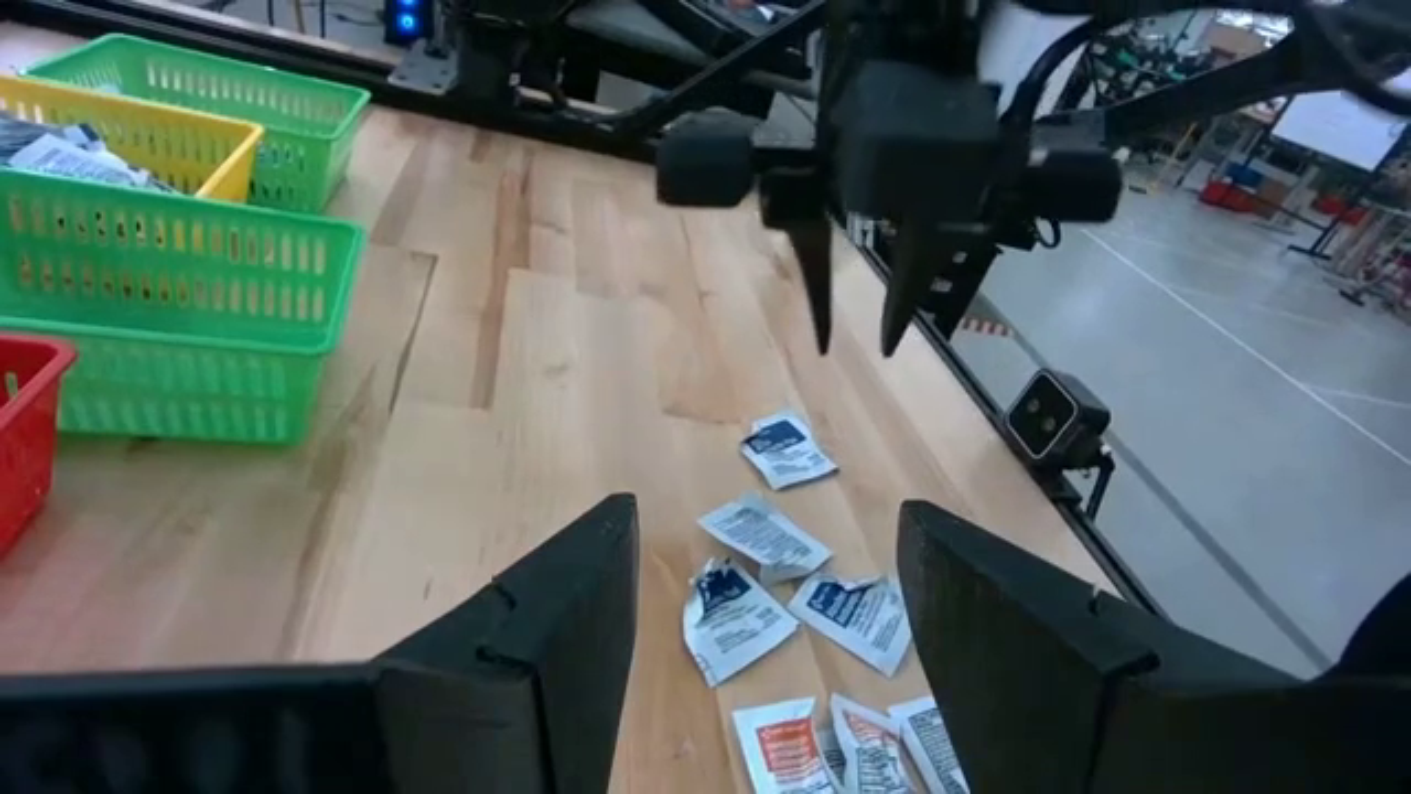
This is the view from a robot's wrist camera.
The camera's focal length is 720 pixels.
**Question:** How far does the white packet located at (746, 526) extend at its longest? [centimetres] Round it. Digits only.
**Answer:** 5

**Question:** Let me know the depth of the green bin located at (305, 109). [centimetres] Round it. Digits only.
**Answer:** 48

**Question:** Find the distance between the yellow bin located at (192, 146) and the camera. [centimetres] Round it. Digits only.
**Answer:** 40

